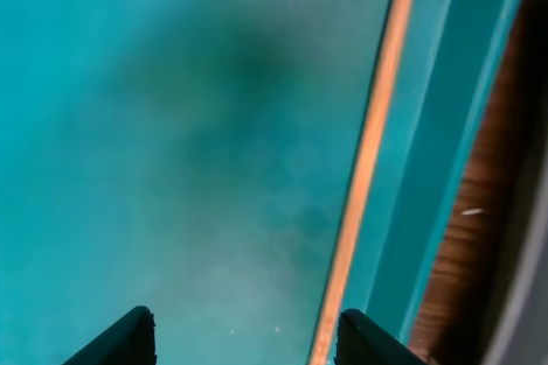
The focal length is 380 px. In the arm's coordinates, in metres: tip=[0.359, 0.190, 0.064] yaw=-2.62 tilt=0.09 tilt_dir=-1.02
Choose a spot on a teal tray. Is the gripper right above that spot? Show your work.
Teal tray: at (119, 119)
Where the gripper would land: (245, 220)
Error right in the image ~ -0.049 m
Error up in the image ~ 0.041 m
Image right, in the arm's axes = (cos(yaw), sin(yaw)) = (cos(-2.62), sin(-2.62)) = (-0.867, -0.498)
Image up, in the arm's axes = (-sin(yaw), cos(yaw)) = (0.498, -0.867)
Move = error right * image right + error up * image up = -0.049 * (-0.867, -0.498) + 0.041 * (0.498, -0.867) = (0.063, -0.011) m
New position = tip + move = (0.359, 0.190) + (0.063, -0.011) = (0.422, 0.179) m
Length of the move = sqrt(0.063**2 + (-0.011)**2) = 0.064 m
Lined up (within 0.02 m)? 0.064 >= 0.02, so no
